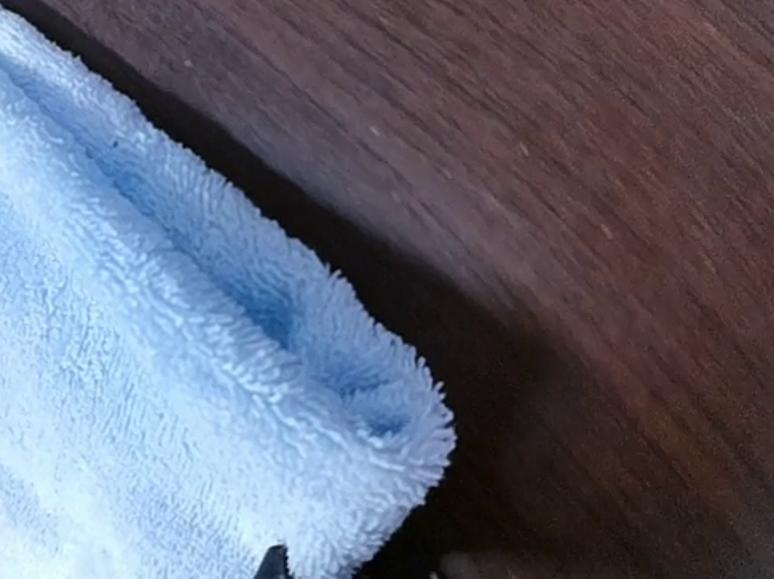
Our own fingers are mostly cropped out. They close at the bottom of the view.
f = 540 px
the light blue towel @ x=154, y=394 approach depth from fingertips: 0.8 in
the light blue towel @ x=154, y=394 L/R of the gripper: left
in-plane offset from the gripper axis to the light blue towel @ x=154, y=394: 1.3 in left / 1.1 in up
